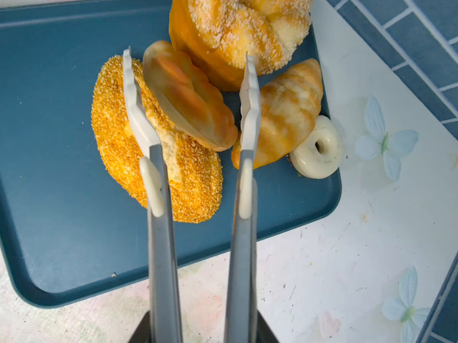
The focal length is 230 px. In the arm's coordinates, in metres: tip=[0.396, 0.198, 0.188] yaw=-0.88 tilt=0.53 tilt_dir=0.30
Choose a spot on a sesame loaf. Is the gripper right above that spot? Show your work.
Sesame loaf: pixel (185, 185)
Going straight down, the gripper lands at: (196, 322)
Offset right in the image ≈ 0.015 m (measured in the arm's xy plane; from this camera angle, the point appears left of the landing spot)
Offset up in the image ≈ 0.057 m
Image right, in the arm's axes = (cos(yaw), sin(yaw)) = (cos(-0.88), sin(-0.88)) = (0.637, -0.771)
Image up, in the arm's axes = (-sin(yaw), cos(yaw)) = (0.771, 0.637)
Move = offset right × image right + offset up × image up = 0.015 × (0.637, -0.771) + 0.057 × (0.771, 0.637) = (0.054, 0.025) m
Target = tip + move = (0.396, 0.198) + (0.054, 0.025) = (0.450, 0.223) m
Distance to move = √(0.054² + 0.025²) = 0.060 m
Lined up (within 0.02 m)? 0.060 ≥ 0.02, so no
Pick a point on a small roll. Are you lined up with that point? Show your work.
Small roll: pixel (186, 97)
Going straight down, the gripper lands at: (196, 322)
Offset right in the image ≈ 0.009 m (measured in the arm's xy plane; from this camera angle, the point appears left of the landing spot)
Offset up in the image ≈ 0.118 m
Image right, in the arm's axes = (cos(yaw), sin(yaw)) = (cos(-0.88), sin(-0.88)) = (0.637, -0.771)
Image up, in the arm's axes = (-sin(yaw), cos(yaw)) = (0.771, 0.637)
Move = offset right × image right + offset up × image up = 0.009 × (0.637, -0.771) + 0.118 × (0.771, 0.637) = (0.097, 0.068) m
Target = tip + move = (0.396, 0.198) + (0.097, 0.068) = (0.493, 0.266) m
Distance to move = √(0.097² + 0.068²) = 0.118 m
Lined up (within 0.02 m)? 0.118 ≥ 0.02, so no
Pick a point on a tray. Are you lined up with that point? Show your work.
Tray: pixel (26, 118)
Going straight down, the gripper lands at: (196, 322)
Offset right in the image ≈ -0.136 m
Offset up in the image ≈ 0.120 m
Image right, in the arm's axes = (cos(yaw), sin(yaw)) = (cos(-0.88), sin(-0.88)) = (0.637, -0.771)
Image up, in the arm's axes = (-sin(yaw), cos(yaw)) = (0.771, 0.637)
Move = offset right × image right + offset up × image up = -0.136 × (0.637, -0.771) + 0.120 × (0.771, 0.637) = (0.006, 0.181) m
Target = tip + move = (0.396, 0.198) + (0.006, 0.181) = (0.402, 0.379) m
Distance to move = √(0.006² + 0.181²) = 0.181 m
Lined up (within 0.02 m)? 0.181 ≥ 0.02, so no
